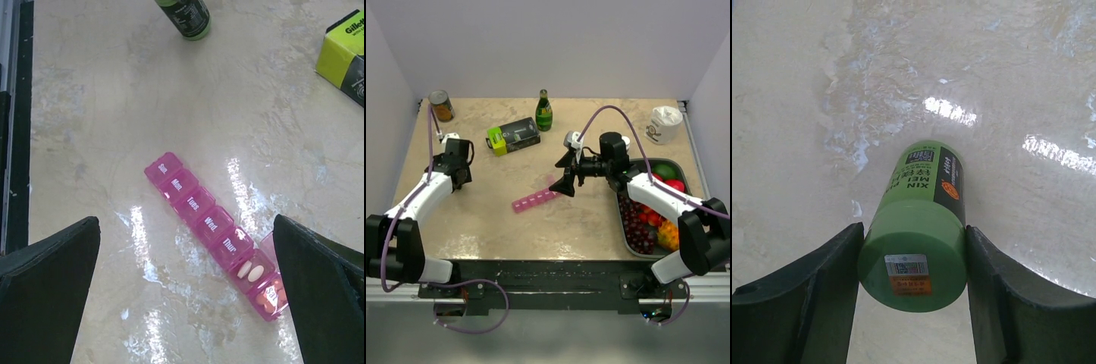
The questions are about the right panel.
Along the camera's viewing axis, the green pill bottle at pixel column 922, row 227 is 4.7 inches out.
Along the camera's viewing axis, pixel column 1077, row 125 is 7.9 inches out.
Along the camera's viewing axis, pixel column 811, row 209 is 10.2 inches out.
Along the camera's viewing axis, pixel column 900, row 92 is 9.1 inches out.
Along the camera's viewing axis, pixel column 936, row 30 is 8.7 inches out.
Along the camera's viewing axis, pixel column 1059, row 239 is 8.2 inches out.
